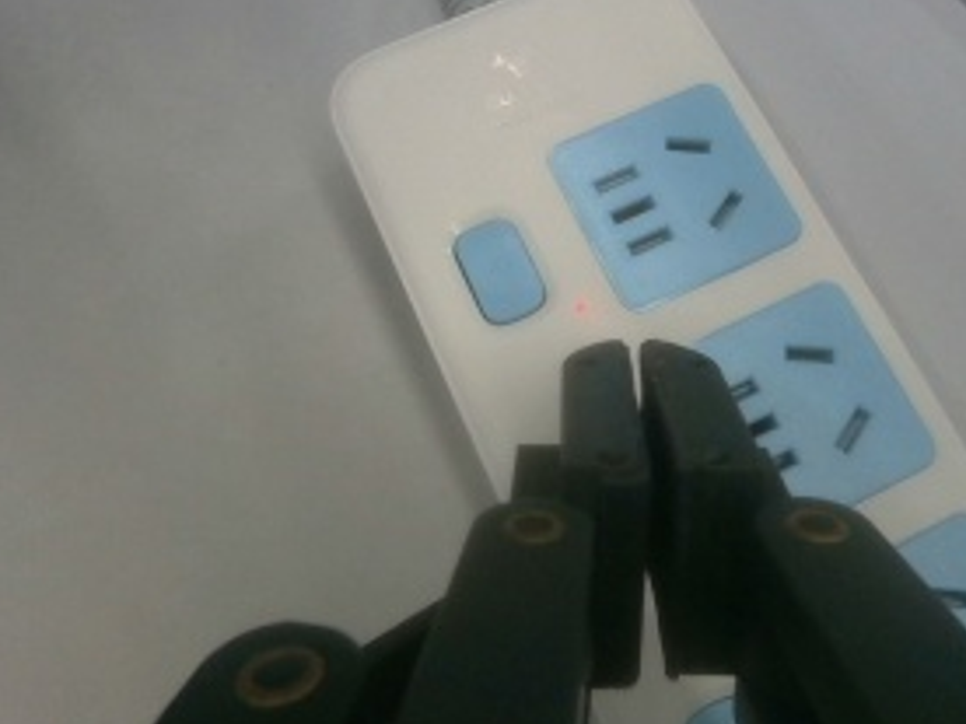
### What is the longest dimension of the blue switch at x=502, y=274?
0.018 metres.

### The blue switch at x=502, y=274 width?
0.011 metres.

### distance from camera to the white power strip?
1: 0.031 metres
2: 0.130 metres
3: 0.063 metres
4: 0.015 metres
2

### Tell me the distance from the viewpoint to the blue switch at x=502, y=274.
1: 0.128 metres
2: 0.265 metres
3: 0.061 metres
1

